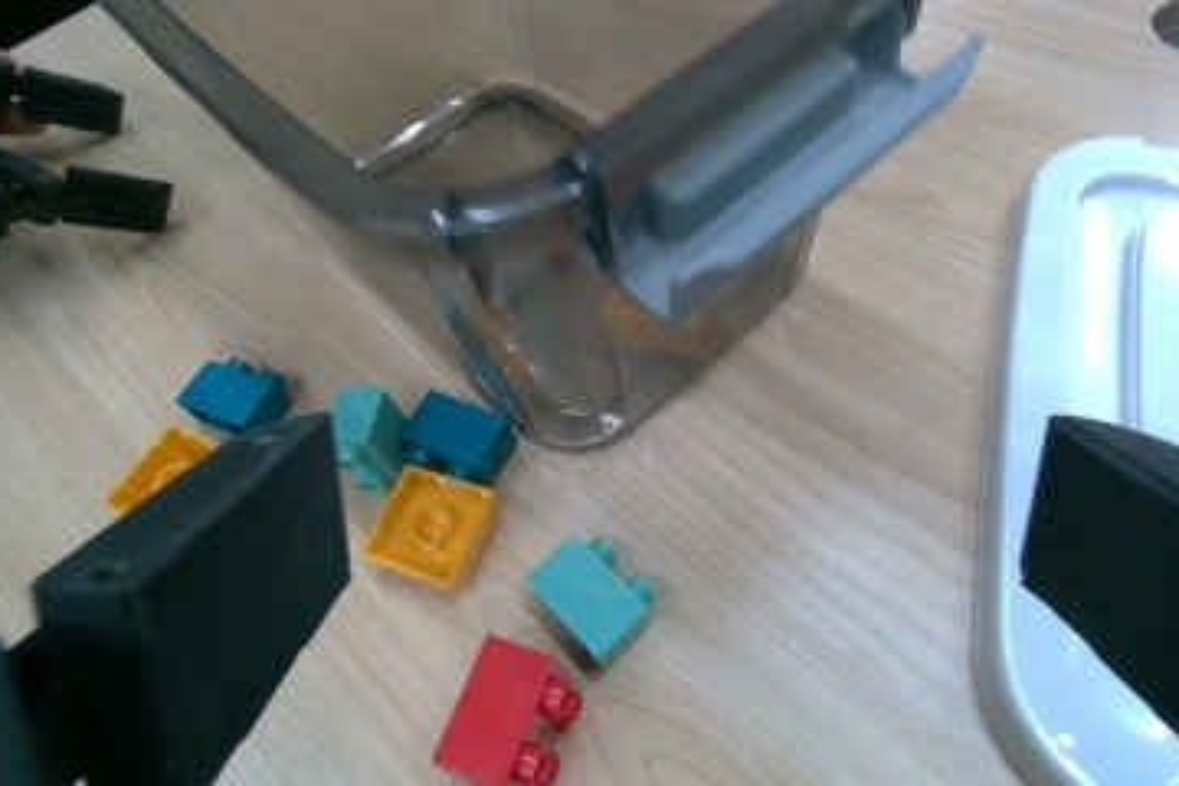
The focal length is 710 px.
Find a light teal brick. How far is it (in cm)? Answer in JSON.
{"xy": [591, 594], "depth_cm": 19.5}
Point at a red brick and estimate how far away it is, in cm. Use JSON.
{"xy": [505, 718], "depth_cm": 16.6}
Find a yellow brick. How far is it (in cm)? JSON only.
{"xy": [433, 528], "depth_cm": 22.0}
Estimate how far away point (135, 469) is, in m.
0.227
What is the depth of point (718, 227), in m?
0.142
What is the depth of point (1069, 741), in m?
0.167
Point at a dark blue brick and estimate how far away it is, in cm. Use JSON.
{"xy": [460, 433], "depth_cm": 22.8}
